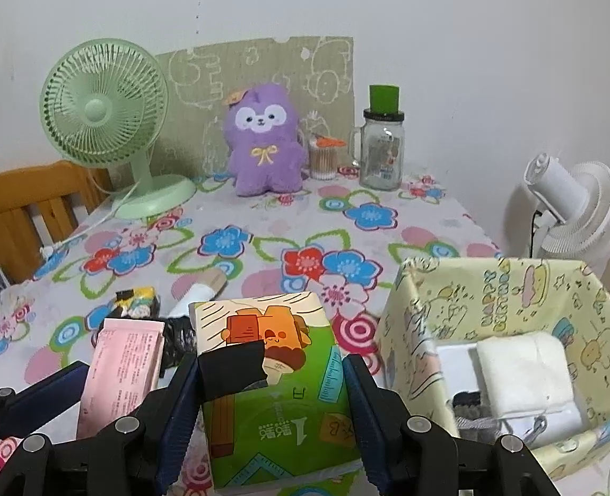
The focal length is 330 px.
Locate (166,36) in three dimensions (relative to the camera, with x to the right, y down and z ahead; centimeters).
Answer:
(-26.2, -43.9, 51.8)

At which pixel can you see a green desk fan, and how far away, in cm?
[105,117], 39.0 cm

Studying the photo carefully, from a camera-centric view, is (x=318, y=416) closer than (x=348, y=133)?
Yes

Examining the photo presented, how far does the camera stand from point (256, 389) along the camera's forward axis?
0.096 meters

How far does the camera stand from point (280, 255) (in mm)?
408

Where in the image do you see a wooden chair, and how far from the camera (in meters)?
(5, 218), 0.630 meters

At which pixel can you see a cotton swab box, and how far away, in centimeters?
[323, 159], 60.5 centimeters

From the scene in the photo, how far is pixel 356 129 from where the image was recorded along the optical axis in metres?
0.660

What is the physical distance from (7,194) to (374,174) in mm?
911

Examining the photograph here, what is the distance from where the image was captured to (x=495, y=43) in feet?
1.784

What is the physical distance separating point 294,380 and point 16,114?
0.913 m

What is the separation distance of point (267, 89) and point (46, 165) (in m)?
0.569

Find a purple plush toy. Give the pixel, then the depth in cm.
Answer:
[267, 146], 54.3 cm

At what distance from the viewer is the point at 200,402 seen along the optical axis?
0.101m

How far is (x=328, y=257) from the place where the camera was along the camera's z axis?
40.3cm

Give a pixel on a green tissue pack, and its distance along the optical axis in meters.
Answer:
[270, 388], 0.097 meters

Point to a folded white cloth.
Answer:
(524, 377)

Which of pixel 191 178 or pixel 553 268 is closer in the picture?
pixel 553 268

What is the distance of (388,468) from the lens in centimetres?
6.4

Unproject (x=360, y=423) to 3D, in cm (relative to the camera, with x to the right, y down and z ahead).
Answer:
(1.8, 5.2, 8.6)

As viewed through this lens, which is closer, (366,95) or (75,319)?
(75,319)

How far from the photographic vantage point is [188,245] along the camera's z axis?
1.440 feet

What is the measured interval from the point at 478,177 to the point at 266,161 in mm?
533
